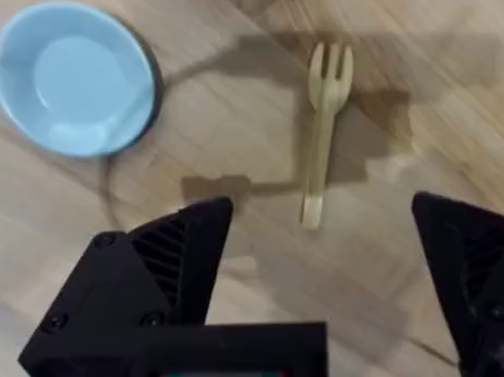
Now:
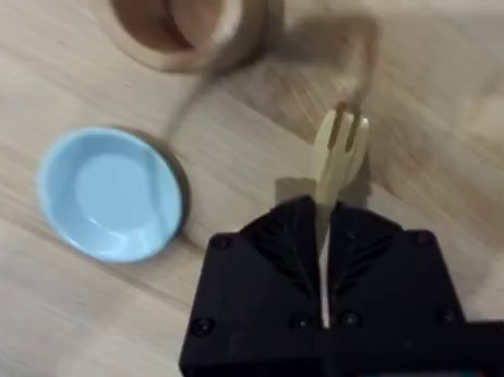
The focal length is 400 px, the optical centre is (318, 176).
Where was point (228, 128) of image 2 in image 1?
[211, 25]
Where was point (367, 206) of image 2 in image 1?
[339, 123]
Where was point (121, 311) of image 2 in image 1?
[70, 218]
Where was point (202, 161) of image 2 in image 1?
[180, 58]
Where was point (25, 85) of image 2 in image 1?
out of view
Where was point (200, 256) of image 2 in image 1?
[166, 162]
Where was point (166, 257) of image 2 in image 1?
[127, 160]
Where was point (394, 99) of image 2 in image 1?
[375, 18]
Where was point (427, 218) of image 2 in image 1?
[393, 141]
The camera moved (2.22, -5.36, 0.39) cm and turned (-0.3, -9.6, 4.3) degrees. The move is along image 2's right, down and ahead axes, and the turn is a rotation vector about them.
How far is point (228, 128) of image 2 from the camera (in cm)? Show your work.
In image 1: (211, 25)
Lens distortion: small
With the camera's turn undone = (211, 25) rotated by (0.3, 9.6, -4.3) degrees = (270, 33)
Disparity in y = 33 − 128 = -95 px
Pixels from centre = 33 − 176 = -143 px
Depth = (focal length × move down − pixels from centre × move ahead) / disparity = (400 × (-5.36) − (-143) × 0.39) / (-95) = (-2144 − (-55.77)) / (-95) = -2088.23 / (-95) = 22.0 cm
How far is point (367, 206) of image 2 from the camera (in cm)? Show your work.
In image 1: (339, 123)
Lens distortion: small
With the camera's turn undone = (339, 123) rotated by (0.3, 9.6, -4.3) degrees = (403, 116)
Disparity in y = 116 − 206 = -90 px
Pixels from centre = 116 − 176 = -60 px
Depth = (focal length × move down − pixels from centre × move ahead) / disparity = (400 × (-5.36) − (-60) × 0.39) / (-90) = (-2144 − (-23.4)) / (-90) = -2120.6 / (-90) = 23.6 cm
